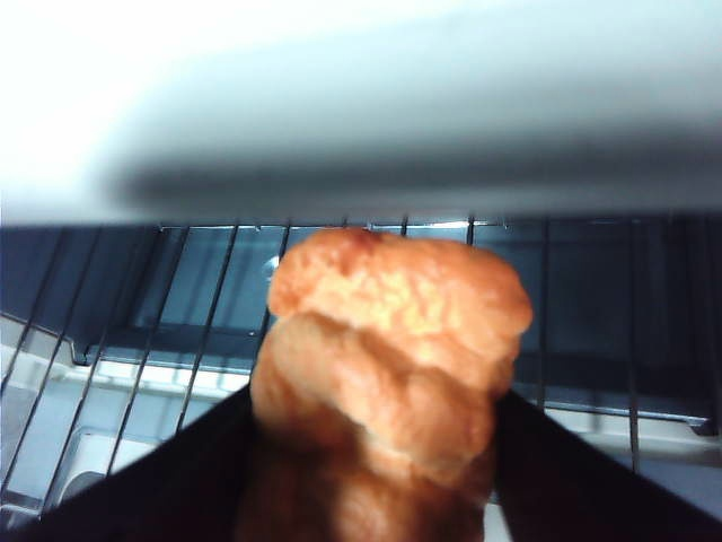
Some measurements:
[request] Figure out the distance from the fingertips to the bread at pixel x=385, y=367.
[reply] 3.8 centimeters
